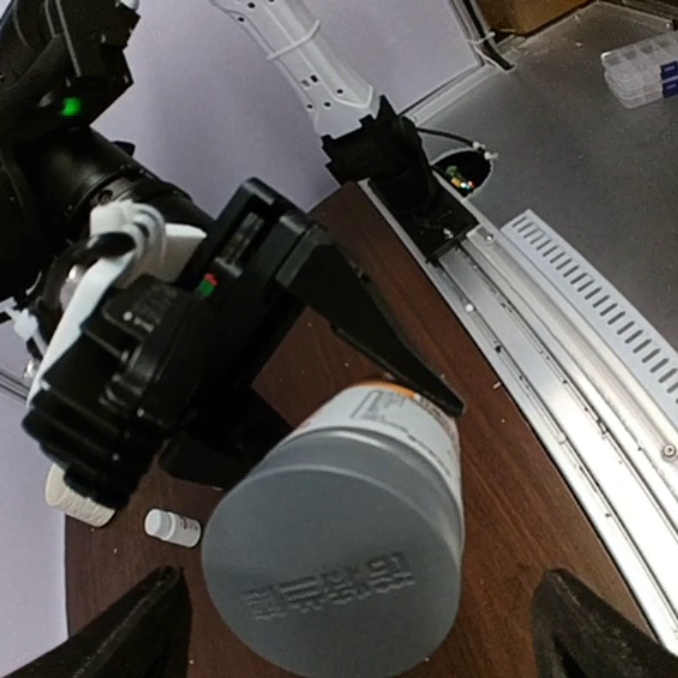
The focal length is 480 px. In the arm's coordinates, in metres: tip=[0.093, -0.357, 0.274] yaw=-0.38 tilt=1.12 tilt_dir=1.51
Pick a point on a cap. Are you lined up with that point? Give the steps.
Cap: pixel (334, 565)
Going straight down, the gripper lands at: (362, 600)
Error right in the picture ≈ 0.006 m (measured in the arm's xy plane; from this camera angle, the point appears left of the landing spot)
Error up in the picture ≈ 0.004 m
Picture right, in the arm's axes = (cos(yaw), sin(yaw)) = (cos(-0.38), sin(-0.38)) = (0.929, -0.371)
Picture up, in the arm's axes = (-sin(yaw), cos(yaw)) = (0.371, 0.929)
Move = error right * picture right + error up * picture up = 0.006 * (0.929, -0.371) + 0.004 * (0.371, 0.929) = (0.007, 0.001) m
Target = tip + move = (0.093, -0.357) + (0.007, 0.001) = (0.100, -0.356) m
Distance to move = sqrt(0.007^2 + 0.001^2) = 0.007 m
Lined up (within 0.02 m)? 0.007 < 0.02, so yes
